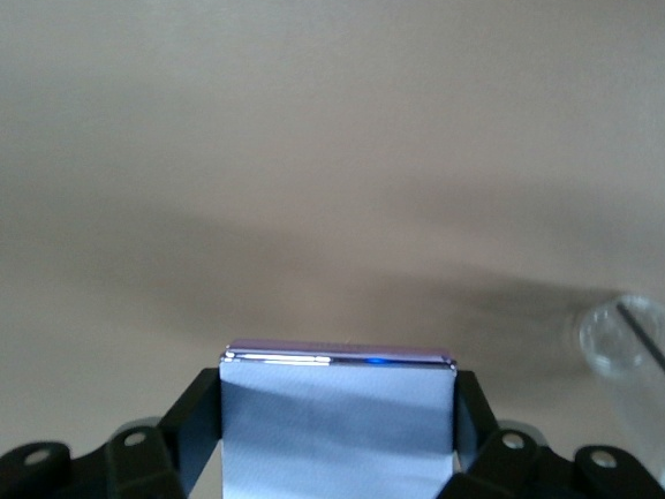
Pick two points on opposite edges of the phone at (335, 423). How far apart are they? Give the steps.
True size ≈ 7.5 cm
Edges: (221, 423), (453, 423)
Size in the image = 453 - 221 = 232 px
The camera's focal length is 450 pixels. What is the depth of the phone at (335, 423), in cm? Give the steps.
Distance from the camera = focal length · true size / size in the image = 450 · 7.5 / 232 = 14.5 cm
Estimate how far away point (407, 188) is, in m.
0.301
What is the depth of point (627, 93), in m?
0.275
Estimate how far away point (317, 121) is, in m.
0.294
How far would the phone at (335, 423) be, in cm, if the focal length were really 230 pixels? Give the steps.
Distance from the camera = focal length · true size / size in the image = 230 · 7.5 / 232 = 7.4 cm
